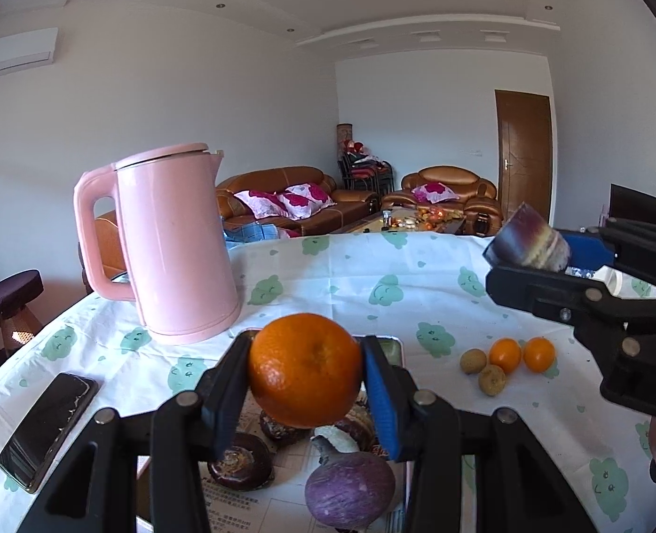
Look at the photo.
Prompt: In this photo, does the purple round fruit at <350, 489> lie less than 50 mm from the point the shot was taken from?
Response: no

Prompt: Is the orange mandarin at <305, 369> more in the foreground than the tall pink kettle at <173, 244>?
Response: yes

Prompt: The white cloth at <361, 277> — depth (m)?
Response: Somewhere near 0.425 m.

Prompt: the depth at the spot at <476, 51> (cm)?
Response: 295.8 cm or so.

